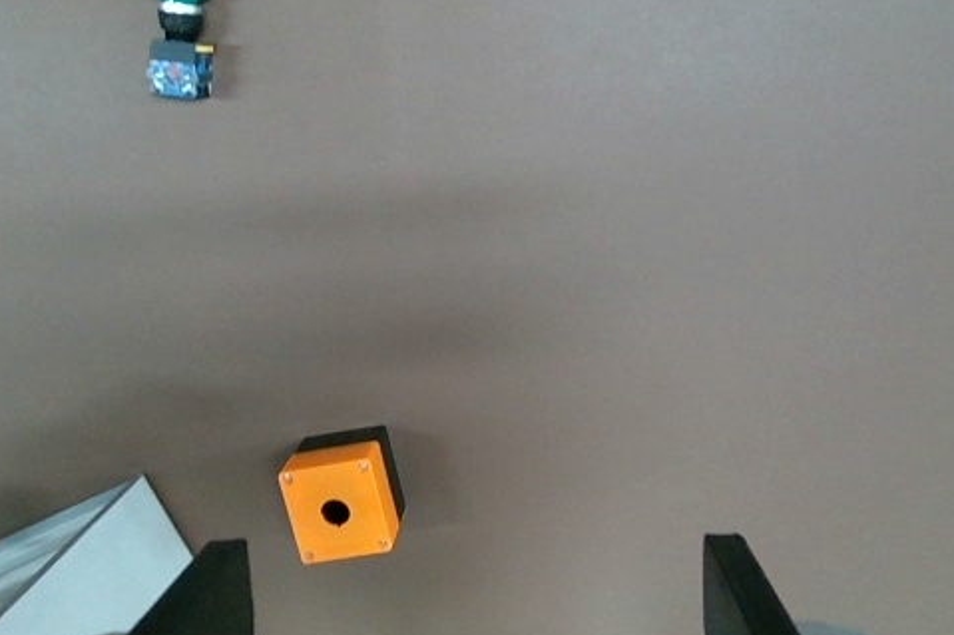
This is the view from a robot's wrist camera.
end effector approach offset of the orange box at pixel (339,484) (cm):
40.0
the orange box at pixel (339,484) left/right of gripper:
left
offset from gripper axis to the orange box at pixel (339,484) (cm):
12.7 to the left, 14.9 down
